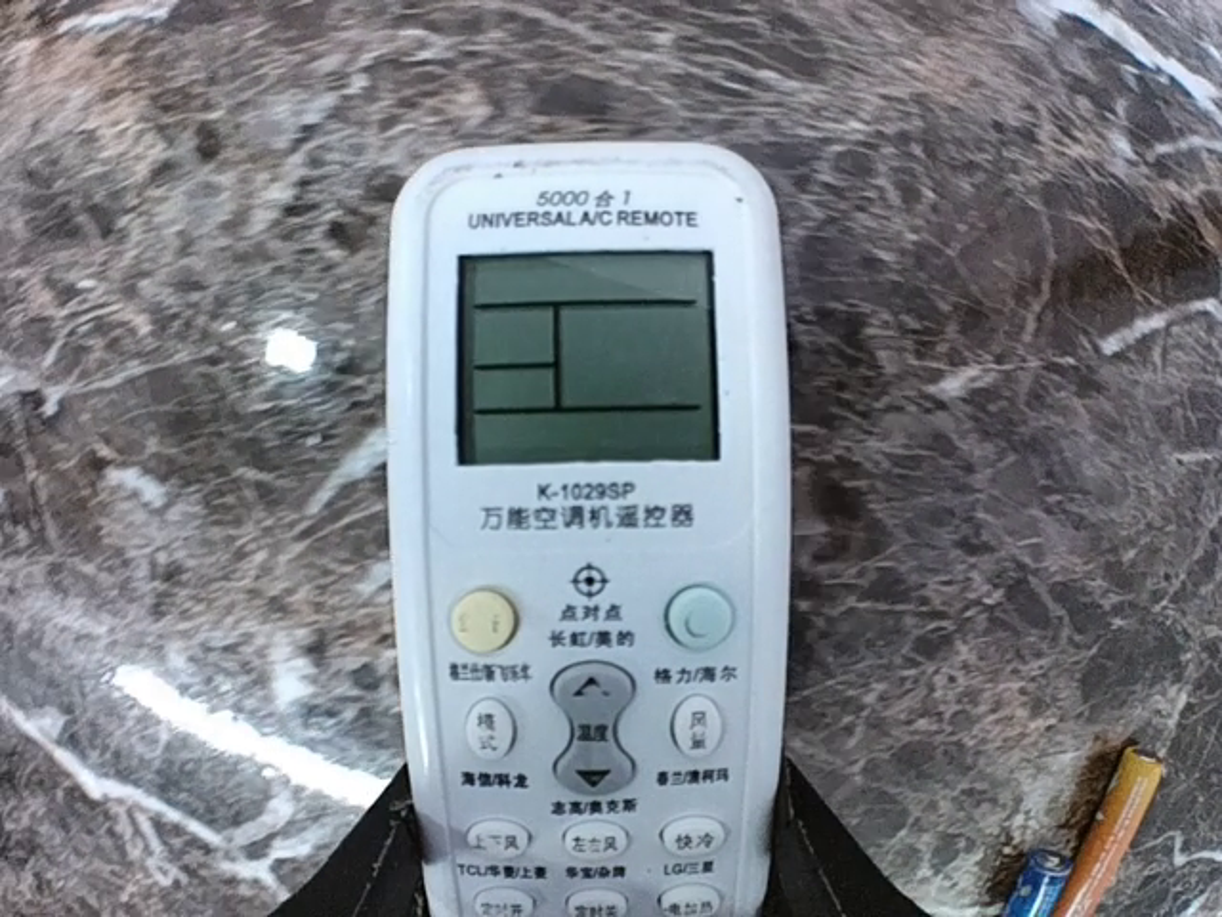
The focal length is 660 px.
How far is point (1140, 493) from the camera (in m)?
0.10
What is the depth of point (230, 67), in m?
0.10
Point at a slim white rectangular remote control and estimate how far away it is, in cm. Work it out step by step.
Location: (587, 373)
Opposite edges: (392, 530), (789, 530)
Span in the image = 789 - 392 = 397 px
Real span: about 4.4 cm
Distance from the camera = focal length * real span / span in the image = 660 * 4.4 / 397 = 7.3 cm
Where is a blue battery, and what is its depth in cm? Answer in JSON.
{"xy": [1045, 874], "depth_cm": 9.0}
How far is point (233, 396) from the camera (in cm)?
10.1
